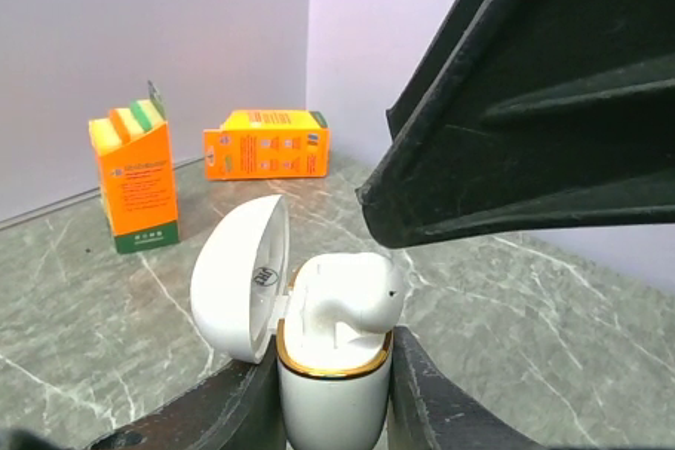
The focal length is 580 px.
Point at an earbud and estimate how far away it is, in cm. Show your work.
Pixel: (359, 297)
Opposite edges: (305, 301), (404, 295)
Span in pixels = sqrt((404 - 305)^2 + (301 - 295)^2) = 99 px
Real span ≈ 1.9 cm
Depth = focal length * real span / span in pixels = 580 * 1.9 / 99 = 11.1 cm
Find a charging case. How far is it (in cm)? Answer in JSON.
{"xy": [333, 386], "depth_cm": 10.3}
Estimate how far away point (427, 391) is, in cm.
9.8
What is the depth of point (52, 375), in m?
0.472
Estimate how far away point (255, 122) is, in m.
0.755
